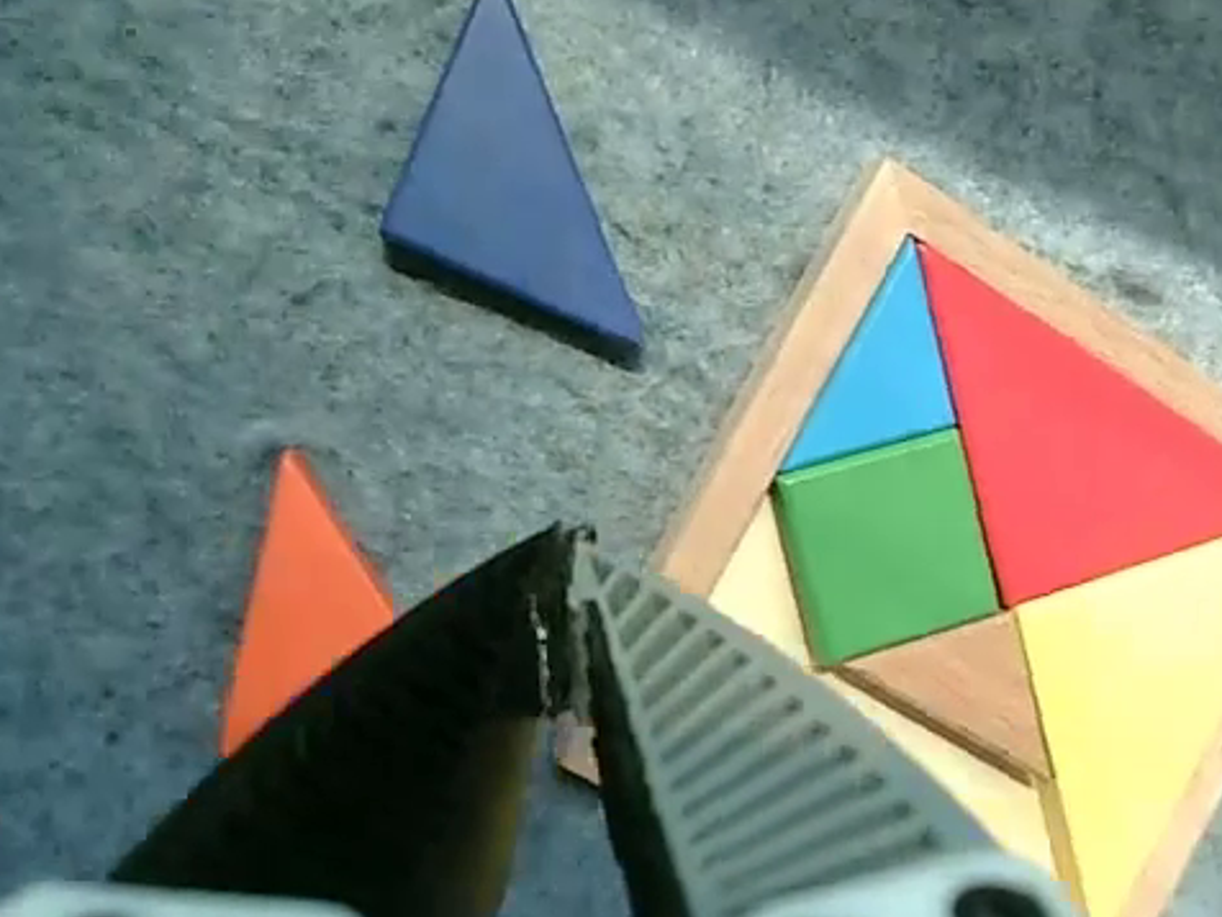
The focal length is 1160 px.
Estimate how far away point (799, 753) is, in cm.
9.2
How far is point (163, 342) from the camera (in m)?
0.18
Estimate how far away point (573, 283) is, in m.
0.19
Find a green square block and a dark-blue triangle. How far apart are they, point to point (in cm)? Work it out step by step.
Green square block: at (881, 530), depth: about 20.5 cm
Dark-blue triangle: at (489, 214), depth: about 18.7 cm
Offset across the image: about 8.6 cm
Depth offset = 20.5 - 18.7 = 1.8 cm
Total distance = sqrt(offset across the image^2 + depth offset^2) = sqrt(8.6^2 + 1.8^2) = 8.8 cm
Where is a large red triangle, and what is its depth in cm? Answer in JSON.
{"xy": [1097, 484], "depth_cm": 21.4}
